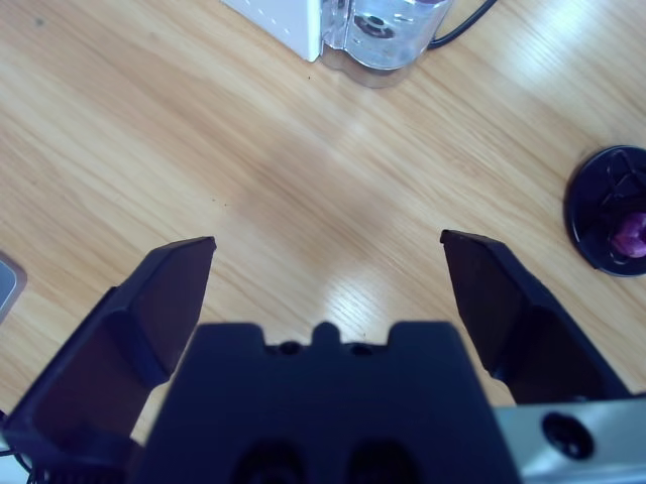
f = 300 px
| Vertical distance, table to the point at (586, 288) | 0.000 meters |
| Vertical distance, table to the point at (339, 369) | 0.191 meters |
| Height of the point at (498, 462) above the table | 0.204 meters |
